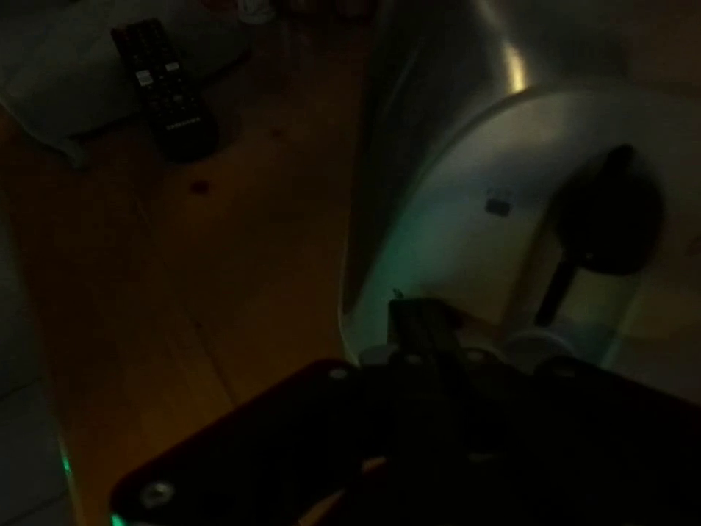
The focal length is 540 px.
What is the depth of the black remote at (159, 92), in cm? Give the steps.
Physical size ≈ 4.1 cm
Edge pixels: (141, 101), (188, 78)
Size in the image = √((188 − 141)² + (101 − 78)²) = 52 px
Distance = focal length × physical size / size in the image = 540 × 4.1 / 52 = 42.6 cm
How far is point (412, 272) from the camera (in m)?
0.169
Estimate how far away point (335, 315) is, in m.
0.300
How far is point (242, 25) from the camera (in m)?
0.513
